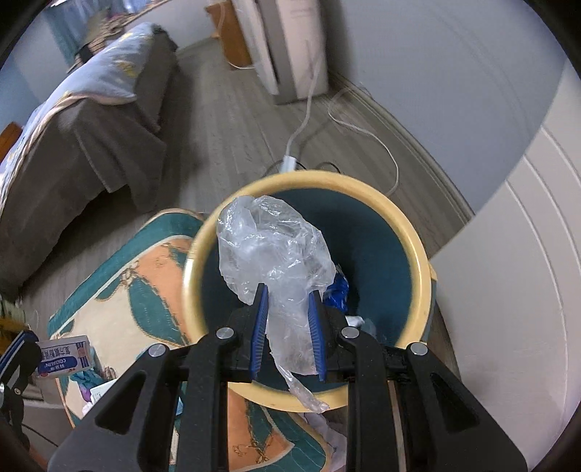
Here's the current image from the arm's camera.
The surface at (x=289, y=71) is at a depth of 656 millimeters.
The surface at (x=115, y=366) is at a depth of 228 millimeters.
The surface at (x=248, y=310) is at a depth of 93 millimeters.
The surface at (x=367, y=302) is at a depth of 342 millimeters.
